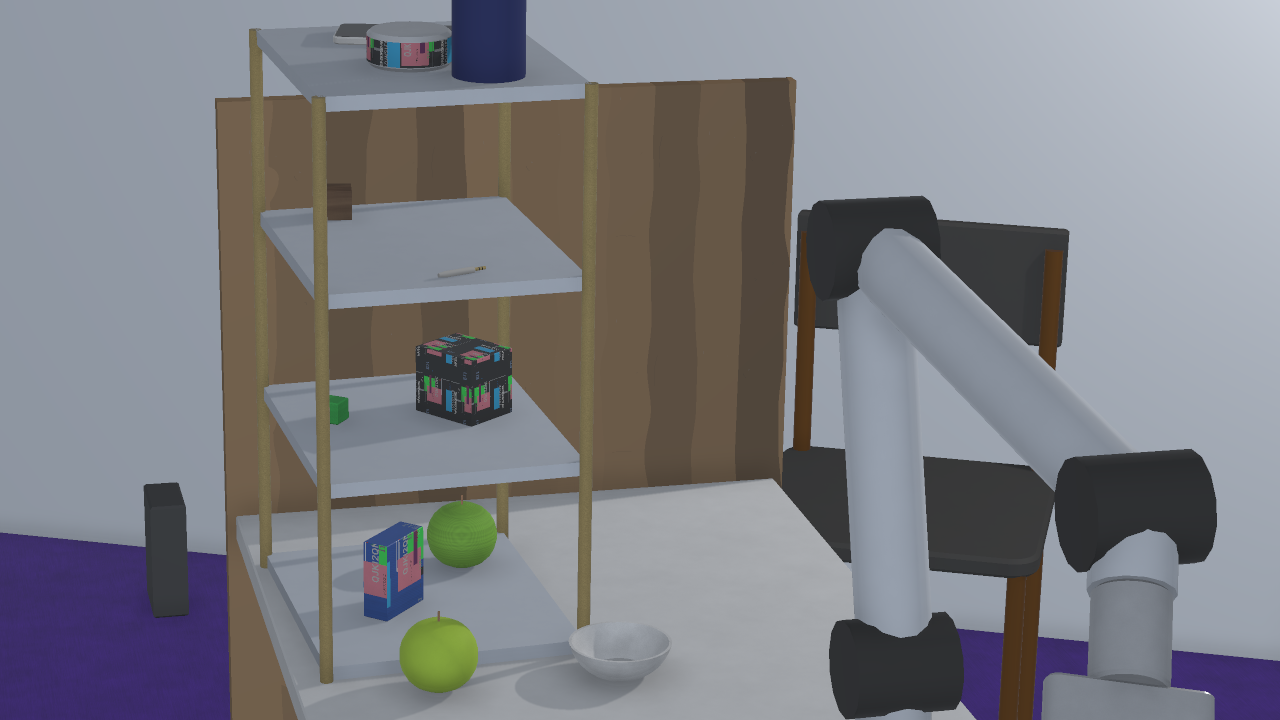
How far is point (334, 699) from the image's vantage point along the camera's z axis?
2952mm

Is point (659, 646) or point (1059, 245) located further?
point (1059, 245)

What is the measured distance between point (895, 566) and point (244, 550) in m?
0.949

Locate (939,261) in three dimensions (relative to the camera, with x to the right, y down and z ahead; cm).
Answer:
(26.6, -8.7, 264.7)

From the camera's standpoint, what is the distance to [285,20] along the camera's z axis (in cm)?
518.4

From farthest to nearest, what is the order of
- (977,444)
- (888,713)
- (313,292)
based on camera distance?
(977,444) > (313,292) > (888,713)

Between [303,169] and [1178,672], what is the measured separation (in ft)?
7.617

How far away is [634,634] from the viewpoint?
3062 millimetres

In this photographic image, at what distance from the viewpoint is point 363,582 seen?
10.512ft

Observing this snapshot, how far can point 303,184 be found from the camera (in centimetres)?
332.4

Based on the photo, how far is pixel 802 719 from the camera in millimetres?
2929

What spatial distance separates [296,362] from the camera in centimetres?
338.6

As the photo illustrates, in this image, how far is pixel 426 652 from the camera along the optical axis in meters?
2.934

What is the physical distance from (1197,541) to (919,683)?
429 millimetres

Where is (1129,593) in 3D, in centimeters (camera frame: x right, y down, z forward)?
(37.6, 17.9, 229.4)

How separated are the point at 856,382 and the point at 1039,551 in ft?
5.713

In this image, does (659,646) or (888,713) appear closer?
(888,713)

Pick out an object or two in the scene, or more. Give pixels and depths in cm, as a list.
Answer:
- can (409, 46): 290.6 cm
- box (464, 379): 309.2 cm
